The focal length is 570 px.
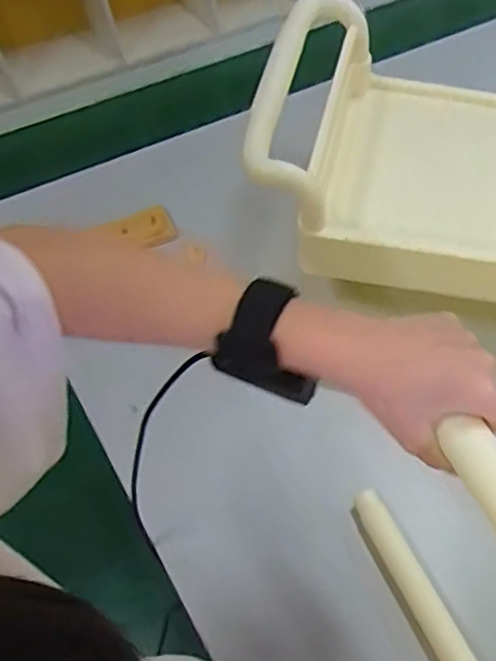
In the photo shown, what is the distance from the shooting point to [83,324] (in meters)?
0.362

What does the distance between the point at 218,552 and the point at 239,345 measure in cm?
36.0

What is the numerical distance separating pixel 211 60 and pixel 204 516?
2.301 meters

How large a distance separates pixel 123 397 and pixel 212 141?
0.639 meters

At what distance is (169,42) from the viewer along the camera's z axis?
98.64 inches

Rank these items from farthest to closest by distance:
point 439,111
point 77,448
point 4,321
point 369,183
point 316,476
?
point 439,111 → point 369,183 → point 316,476 → point 77,448 → point 4,321

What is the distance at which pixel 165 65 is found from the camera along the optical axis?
253.7 centimetres

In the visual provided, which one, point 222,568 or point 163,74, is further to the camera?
point 163,74

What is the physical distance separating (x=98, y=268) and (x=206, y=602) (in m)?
0.411

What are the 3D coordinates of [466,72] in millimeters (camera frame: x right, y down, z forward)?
(407, -462, 1083)

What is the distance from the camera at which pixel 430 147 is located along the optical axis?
2.584 ft

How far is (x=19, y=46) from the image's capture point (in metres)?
2.361

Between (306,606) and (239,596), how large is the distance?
7.7 cm

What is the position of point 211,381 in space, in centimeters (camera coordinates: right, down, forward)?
(-3.2, 5.4, 56.6)

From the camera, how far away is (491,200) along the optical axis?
0.743 m

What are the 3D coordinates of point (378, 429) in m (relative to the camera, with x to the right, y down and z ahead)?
(0.144, 0.110, 0.596)

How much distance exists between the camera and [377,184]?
741mm

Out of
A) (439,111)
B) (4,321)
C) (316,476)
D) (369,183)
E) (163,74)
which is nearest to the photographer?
(4,321)

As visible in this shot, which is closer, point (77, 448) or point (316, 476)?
point (77, 448)

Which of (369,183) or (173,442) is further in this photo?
(369,183)

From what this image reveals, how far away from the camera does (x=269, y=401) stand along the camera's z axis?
0.587 meters

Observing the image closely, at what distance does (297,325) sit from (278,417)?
0.289 m

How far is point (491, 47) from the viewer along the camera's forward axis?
1074mm
